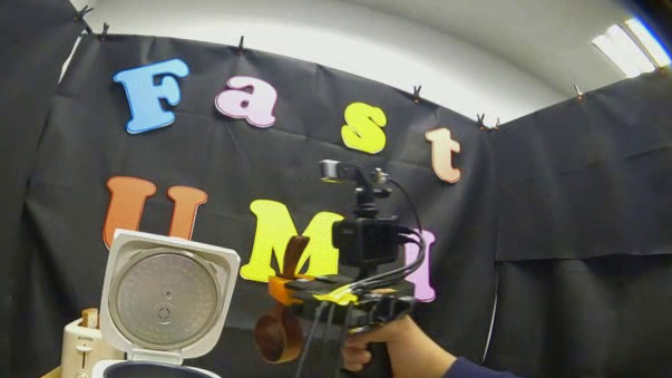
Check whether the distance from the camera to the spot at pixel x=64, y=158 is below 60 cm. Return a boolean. false
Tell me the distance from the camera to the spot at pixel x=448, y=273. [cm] roughly 131.9 cm
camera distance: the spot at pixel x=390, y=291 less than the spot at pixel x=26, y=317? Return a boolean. true
